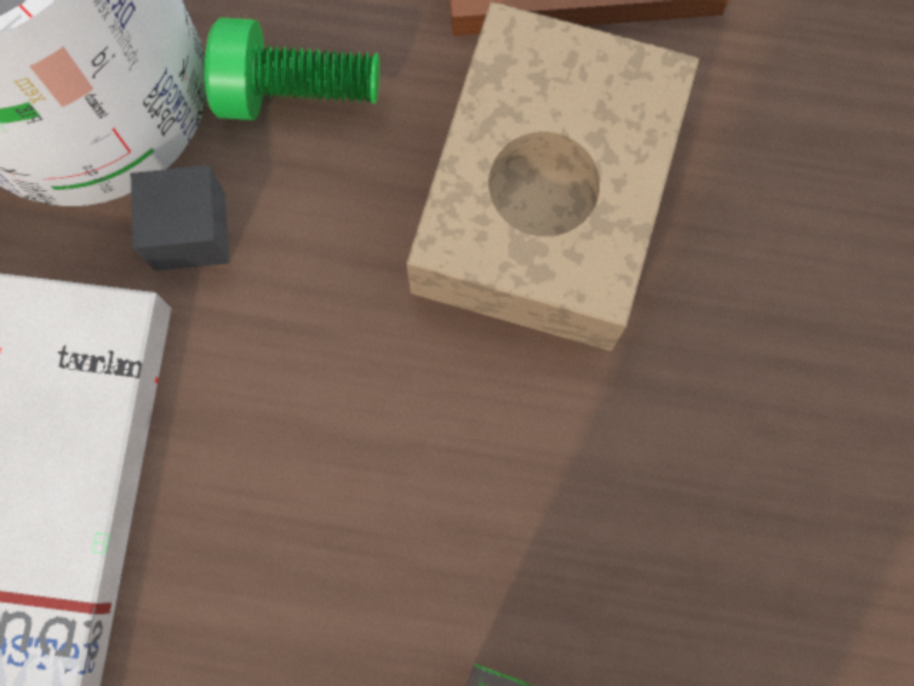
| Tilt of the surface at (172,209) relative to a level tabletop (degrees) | 0° |
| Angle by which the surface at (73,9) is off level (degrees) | 90° |
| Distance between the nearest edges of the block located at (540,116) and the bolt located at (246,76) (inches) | 0.8 inches |
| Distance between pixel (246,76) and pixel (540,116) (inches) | 2.6 inches |
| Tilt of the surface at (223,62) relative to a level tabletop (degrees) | 19° |
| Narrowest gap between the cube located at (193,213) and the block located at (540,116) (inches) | 1.7 inches |
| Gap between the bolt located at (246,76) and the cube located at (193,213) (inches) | 0.6 inches |
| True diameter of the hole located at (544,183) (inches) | 1.0 inches |
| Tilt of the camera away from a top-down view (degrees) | 13° |
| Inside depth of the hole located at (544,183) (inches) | 0.5 inches |
